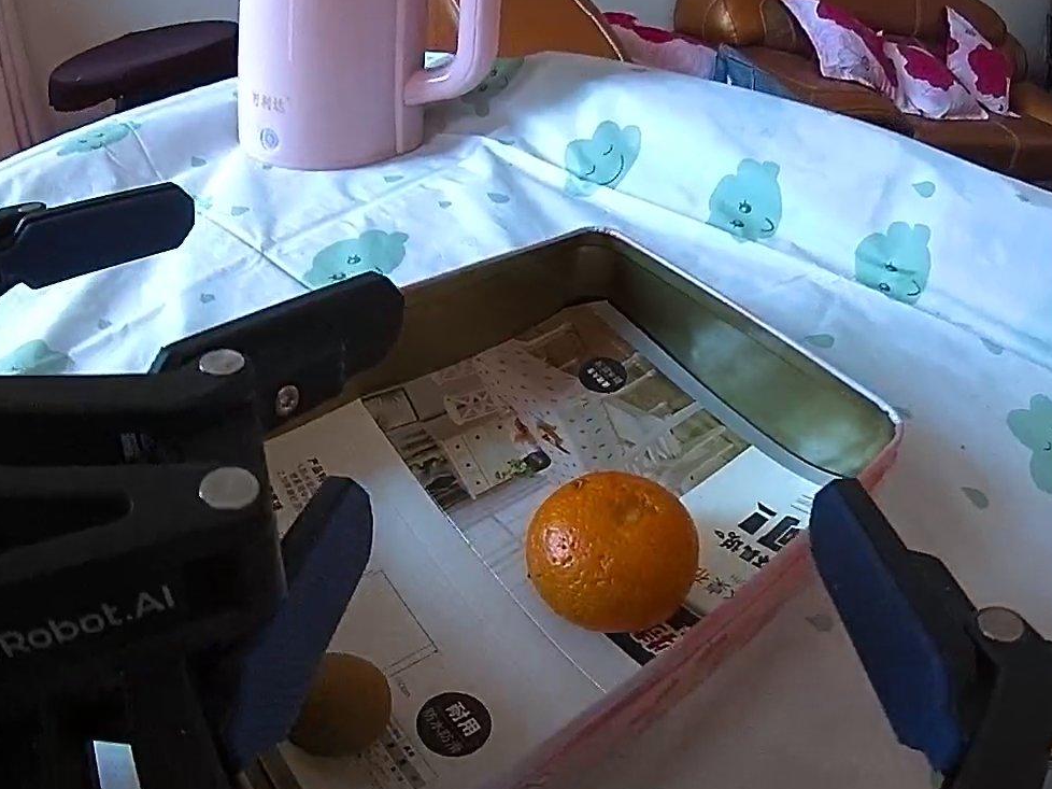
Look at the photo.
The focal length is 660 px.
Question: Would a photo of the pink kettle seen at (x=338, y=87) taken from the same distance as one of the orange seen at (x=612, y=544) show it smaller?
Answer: no

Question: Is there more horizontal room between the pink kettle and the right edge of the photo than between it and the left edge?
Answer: yes

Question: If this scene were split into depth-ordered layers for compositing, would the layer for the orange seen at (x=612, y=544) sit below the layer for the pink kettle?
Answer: no

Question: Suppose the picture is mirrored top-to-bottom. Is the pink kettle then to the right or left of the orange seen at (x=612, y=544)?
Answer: left

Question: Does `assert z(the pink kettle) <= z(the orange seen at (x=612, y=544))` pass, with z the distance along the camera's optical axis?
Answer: no

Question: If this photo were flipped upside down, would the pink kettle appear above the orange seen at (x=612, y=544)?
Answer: no

